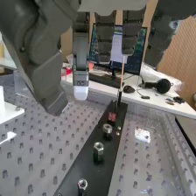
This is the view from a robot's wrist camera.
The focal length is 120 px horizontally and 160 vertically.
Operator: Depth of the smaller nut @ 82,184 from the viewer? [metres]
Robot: 0.167
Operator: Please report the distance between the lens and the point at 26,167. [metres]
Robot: 0.198
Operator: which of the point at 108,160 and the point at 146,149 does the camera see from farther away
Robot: point at 146,149
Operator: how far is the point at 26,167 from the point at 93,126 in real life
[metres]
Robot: 0.171
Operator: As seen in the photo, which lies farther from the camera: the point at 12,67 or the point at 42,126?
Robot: point at 12,67
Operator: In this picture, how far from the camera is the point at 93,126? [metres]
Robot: 0.330
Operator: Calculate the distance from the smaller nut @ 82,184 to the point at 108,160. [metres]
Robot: 0.072
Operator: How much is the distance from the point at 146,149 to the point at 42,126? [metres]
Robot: 0.256
